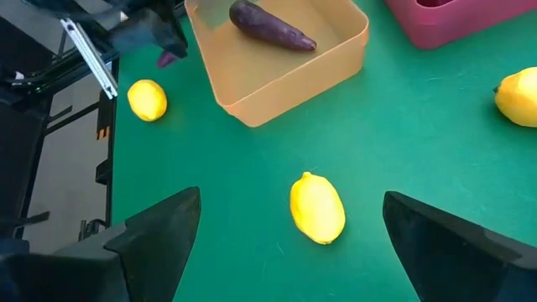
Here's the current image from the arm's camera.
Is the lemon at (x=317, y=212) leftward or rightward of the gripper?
right

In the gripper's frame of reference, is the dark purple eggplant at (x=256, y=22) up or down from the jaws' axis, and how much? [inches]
3.7 up

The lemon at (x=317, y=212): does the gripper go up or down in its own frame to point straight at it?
down

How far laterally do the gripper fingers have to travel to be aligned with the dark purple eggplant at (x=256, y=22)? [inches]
1.2 to the left

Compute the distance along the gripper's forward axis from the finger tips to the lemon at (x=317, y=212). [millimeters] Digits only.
116

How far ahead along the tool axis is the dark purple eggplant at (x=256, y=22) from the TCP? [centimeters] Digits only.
34.0

